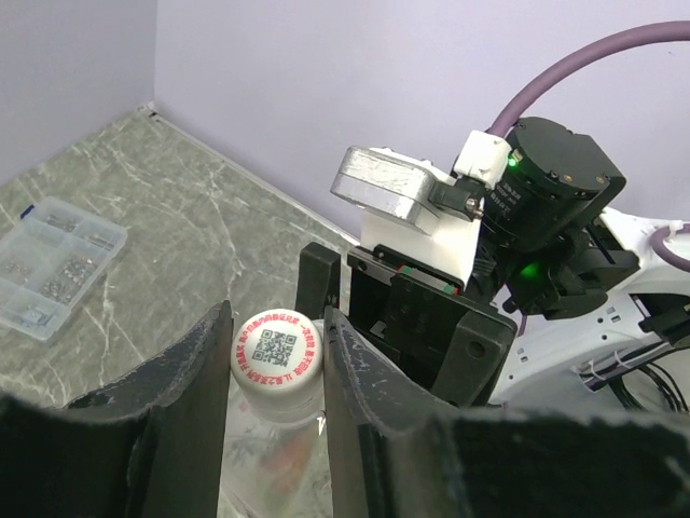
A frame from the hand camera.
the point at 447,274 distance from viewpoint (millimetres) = 232
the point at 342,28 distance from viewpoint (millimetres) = 704
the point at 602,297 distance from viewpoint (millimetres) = 331
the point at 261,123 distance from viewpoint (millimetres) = 867
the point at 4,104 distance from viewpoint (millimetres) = 618
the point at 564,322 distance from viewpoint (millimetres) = 550
